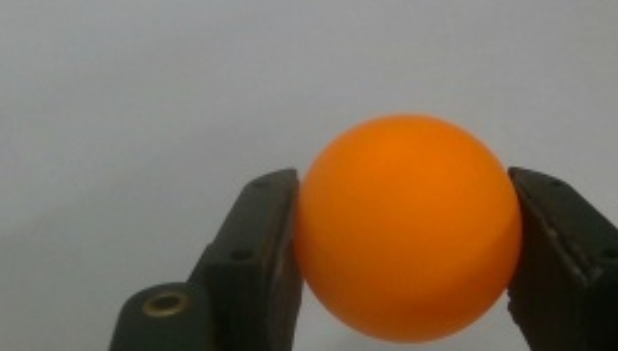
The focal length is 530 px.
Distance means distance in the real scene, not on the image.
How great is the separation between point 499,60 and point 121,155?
19.1 centimetres

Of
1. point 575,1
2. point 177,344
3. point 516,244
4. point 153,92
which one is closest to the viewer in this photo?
point 177,344

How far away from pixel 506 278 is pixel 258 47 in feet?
0.62

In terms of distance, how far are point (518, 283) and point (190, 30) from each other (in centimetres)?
19.9

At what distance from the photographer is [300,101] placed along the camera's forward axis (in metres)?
0.23

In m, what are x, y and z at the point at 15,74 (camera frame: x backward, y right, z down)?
(-0.216, -0.113, -0.039)

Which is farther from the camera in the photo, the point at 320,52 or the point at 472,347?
the point at 320,52

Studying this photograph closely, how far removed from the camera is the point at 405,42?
26.7 centimetres

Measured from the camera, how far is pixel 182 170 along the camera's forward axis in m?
0.21

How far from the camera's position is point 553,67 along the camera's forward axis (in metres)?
0.28

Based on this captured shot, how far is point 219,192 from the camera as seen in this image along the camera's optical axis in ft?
0.68

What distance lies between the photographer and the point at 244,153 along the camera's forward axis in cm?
21.7

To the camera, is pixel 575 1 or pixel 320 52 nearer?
pixel 320 52

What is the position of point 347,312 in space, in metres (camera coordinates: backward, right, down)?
(-0.084, 0.006, 0.022)

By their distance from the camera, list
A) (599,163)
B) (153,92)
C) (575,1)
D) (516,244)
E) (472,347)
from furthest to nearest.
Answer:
(575,1), (599,163), (153,92), (472,347), (516,244)

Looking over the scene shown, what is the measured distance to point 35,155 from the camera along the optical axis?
0.657ft

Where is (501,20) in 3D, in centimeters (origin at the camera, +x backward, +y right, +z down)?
(-29.0, 10.8, -8.7)

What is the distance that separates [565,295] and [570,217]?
1.3 cm

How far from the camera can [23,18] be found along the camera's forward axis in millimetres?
230

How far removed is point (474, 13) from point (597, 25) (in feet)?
0.27

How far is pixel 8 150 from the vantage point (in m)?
0.20

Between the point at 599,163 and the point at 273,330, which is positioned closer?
the point at 273,330
